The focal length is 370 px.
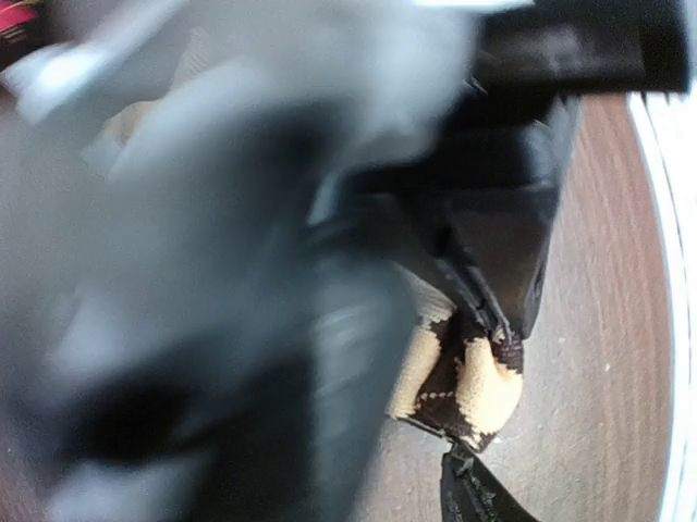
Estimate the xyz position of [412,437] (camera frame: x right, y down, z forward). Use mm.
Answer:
(20, 62, 127)

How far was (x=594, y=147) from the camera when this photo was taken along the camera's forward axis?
151 mm

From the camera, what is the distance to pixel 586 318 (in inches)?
5.53

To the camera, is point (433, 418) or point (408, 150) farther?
point (433, 418)

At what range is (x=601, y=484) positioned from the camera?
0.135 metres

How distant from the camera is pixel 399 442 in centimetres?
12.7

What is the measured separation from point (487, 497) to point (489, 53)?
3.25 inches

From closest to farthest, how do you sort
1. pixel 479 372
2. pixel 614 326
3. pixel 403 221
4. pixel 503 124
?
1. pixel 503 124
2. pixel 403 221
3. pixel 479 372
4. pixel 614 326

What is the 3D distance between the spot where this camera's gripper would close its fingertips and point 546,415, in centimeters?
9.0

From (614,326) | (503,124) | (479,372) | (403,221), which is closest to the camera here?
(503,124)

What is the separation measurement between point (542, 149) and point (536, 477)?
14.5 centimetres

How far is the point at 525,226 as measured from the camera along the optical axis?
0.060 m

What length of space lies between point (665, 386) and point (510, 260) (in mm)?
167

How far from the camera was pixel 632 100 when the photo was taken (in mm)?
159

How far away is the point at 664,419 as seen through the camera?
0.142 m

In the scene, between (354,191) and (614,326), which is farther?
(614,326)

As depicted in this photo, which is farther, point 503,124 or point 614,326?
point 614,326

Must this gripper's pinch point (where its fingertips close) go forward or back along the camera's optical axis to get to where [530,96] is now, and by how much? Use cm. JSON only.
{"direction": "back", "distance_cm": 4.6}

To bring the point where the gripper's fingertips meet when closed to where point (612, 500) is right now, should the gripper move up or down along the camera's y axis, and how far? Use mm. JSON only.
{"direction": "down", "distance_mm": 67}

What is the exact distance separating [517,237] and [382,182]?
2.9 cm

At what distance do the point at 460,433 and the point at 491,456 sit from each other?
0.098 ft

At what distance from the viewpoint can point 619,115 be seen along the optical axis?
6.15 inches

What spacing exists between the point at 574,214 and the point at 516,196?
116 millimetres

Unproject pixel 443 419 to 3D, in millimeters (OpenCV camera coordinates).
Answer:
(30, 52, 121)

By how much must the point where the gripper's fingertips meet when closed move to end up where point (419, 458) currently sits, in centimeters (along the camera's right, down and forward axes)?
(2.3, 1.8, 3.4)

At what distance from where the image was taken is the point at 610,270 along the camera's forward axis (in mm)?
145

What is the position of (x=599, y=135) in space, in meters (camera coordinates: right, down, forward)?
(0.125, -0.071, 0.152)
